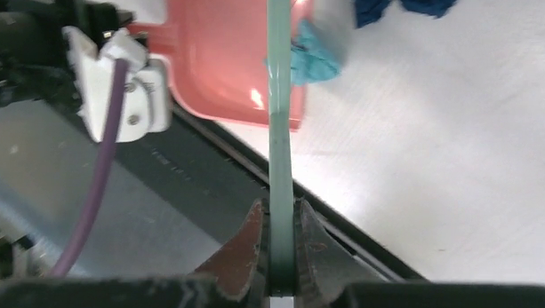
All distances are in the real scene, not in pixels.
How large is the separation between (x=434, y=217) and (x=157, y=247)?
0.41m

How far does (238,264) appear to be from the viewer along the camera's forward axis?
0.08 m

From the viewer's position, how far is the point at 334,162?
0.38m

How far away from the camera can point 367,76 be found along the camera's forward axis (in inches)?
12.95

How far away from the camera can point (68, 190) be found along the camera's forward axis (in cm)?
64.1

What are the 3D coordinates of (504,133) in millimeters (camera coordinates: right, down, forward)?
(185, -16, 297)

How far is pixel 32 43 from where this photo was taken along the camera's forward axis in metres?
0.25

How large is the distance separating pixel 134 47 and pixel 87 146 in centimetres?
39.9

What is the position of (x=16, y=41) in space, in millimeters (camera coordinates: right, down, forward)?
(-158, -70, 242)

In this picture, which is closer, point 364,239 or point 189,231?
point 364,239

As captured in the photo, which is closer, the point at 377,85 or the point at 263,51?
the point at 377,85

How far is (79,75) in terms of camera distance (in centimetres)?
23.7

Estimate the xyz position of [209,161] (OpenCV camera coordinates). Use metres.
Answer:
(-0.075, 0.010, 0.463)

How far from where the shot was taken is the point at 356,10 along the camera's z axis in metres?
0.30

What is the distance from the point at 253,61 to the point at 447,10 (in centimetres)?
17.7

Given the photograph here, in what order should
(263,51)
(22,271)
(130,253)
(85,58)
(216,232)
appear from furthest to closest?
(22,271) → (130,253) → (216,232) → (263,51) → (85,58)

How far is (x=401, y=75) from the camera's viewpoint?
315mm

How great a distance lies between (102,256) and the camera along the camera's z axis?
0.69 metres

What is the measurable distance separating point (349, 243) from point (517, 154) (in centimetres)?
19.1

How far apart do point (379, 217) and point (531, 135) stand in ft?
0.51

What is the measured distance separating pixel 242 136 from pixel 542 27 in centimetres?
28.2

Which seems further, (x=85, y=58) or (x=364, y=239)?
(x=364, y=239)

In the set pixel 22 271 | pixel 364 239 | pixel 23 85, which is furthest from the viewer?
pixel 22 271
